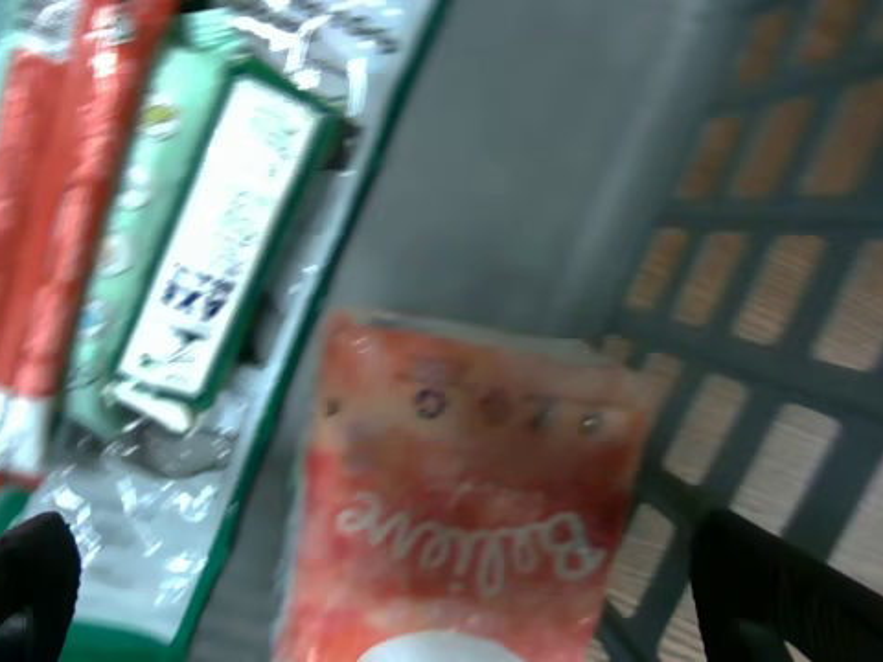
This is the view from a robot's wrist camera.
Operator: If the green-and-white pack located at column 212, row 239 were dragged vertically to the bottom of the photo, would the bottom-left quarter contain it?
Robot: yes
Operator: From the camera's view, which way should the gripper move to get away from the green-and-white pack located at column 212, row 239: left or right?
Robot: right
